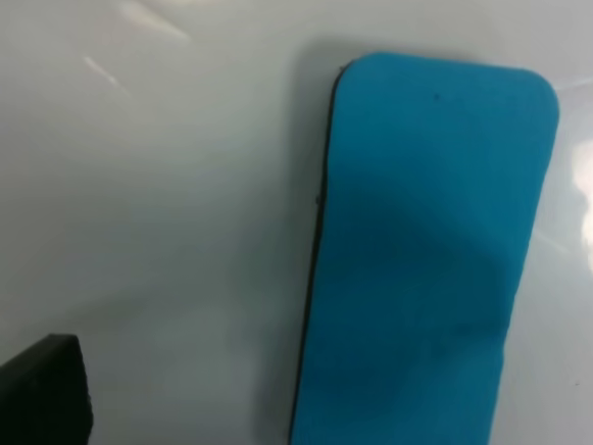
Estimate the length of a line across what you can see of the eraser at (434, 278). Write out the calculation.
Real size ≈ 4.7 cm
Edge pixels: (313, 263), (516, 289)
Apparent size = √((516 - 313)² + (289 - 263)²) = 205 px
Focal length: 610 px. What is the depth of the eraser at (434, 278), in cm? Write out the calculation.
Depth = focal length · real size / apparent size = 610 · 4.7 / 205 = 14.0 cm
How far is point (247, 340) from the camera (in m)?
0.158
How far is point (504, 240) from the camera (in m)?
0.138
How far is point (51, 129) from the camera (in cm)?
14.2
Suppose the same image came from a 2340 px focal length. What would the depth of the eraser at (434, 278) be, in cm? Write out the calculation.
Depth = focal length · real size / apparent size = 2340 · 4.7 / 205 = 53.6 cm
